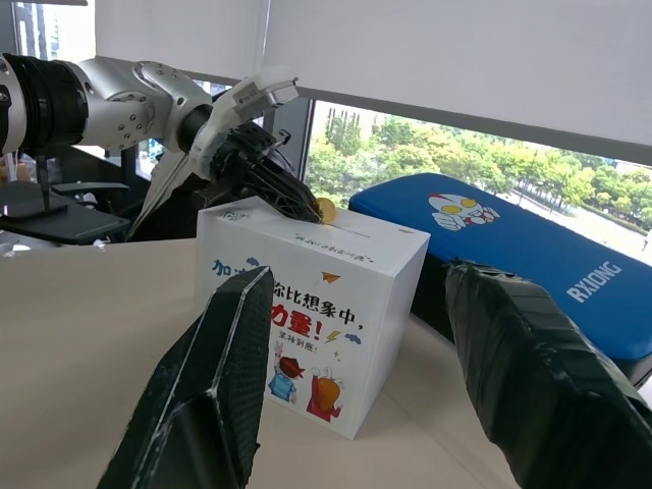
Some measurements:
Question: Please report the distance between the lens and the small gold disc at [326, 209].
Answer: 34.2 centimeters.

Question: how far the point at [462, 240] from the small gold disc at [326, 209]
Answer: 19.6 centimeters.

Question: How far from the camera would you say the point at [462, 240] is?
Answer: 45.9 centimeters.

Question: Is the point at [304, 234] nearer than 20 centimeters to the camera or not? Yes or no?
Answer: No.

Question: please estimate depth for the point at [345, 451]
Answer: 28.3 centimeters.

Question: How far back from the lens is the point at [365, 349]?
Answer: 28.2 centimeters.

